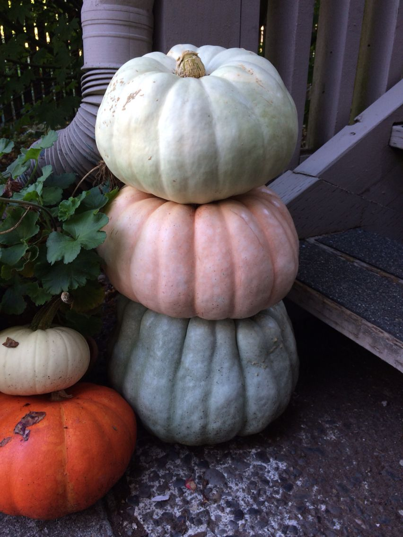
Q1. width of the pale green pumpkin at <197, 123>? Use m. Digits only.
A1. 0.291

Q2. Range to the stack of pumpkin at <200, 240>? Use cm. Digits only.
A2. 97.1

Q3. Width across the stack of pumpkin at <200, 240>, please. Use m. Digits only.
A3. 0.295

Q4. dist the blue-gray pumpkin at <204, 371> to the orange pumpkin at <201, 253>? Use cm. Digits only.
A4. 19.4

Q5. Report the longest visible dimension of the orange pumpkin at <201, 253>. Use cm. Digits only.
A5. 29.6

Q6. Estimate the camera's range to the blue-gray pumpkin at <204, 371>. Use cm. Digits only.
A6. 103.5

